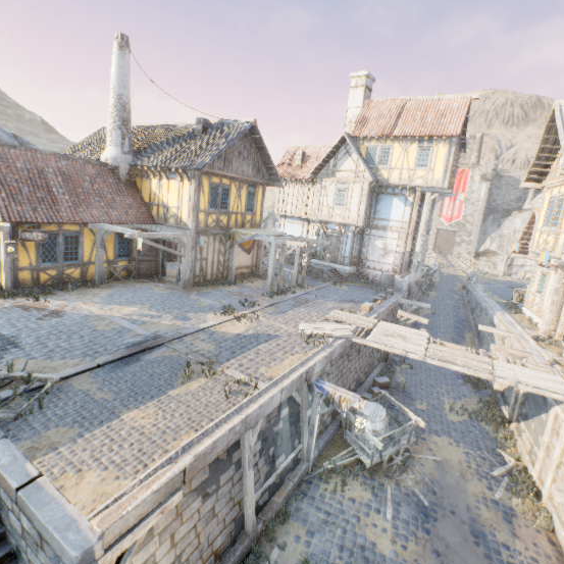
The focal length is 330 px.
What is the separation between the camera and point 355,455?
11.3 metres

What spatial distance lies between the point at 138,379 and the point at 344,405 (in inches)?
217

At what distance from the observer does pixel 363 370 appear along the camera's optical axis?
15.3 metres

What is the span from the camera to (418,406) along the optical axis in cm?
1464

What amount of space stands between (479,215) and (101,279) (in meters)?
52.3

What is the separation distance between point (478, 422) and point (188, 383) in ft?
40.9

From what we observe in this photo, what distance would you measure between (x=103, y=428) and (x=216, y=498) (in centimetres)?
274

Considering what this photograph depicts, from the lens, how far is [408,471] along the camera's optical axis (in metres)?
10.9

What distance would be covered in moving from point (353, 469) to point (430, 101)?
22.0 m

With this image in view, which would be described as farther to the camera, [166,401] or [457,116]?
[457,116]

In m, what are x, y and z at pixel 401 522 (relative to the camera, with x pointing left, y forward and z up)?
(-3.25, 9.08, -6.50)

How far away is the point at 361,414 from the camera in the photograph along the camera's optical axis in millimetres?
9315

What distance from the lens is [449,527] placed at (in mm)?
9062

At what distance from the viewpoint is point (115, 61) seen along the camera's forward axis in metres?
16.2

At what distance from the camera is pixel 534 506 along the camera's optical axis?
10.0 metres

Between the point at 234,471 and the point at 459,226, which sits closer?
the point at 234,471

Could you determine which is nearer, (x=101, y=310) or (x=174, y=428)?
(x=174, y=428)

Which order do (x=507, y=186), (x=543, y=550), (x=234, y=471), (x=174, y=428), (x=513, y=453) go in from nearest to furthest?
1. (x=174, y=428)
2. (x=234, y=471)
3. (x=543, y=550)
4. (x=513, y=453)
5. (x=507, y=186)

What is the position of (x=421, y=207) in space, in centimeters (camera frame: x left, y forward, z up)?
(-1019, 2326, 546)

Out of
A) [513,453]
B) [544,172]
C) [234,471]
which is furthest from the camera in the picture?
[544,172]

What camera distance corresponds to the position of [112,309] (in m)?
12.9

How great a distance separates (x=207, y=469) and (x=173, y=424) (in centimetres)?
113

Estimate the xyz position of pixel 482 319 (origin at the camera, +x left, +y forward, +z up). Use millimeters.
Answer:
(-13254, 21283, -2449)
